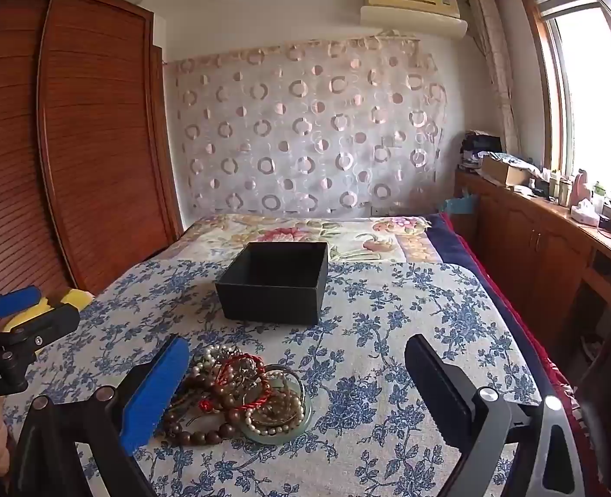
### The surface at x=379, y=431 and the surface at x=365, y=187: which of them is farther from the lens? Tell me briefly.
That would be the surface at x=365, y=187.

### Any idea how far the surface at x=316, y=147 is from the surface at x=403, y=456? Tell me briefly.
Roughly 213 centimeters.

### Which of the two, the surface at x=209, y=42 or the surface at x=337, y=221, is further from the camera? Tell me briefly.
The surface at x=209, y=42 lies farther out.

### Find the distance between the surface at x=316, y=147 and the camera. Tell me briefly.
Close to 205 centimeters.

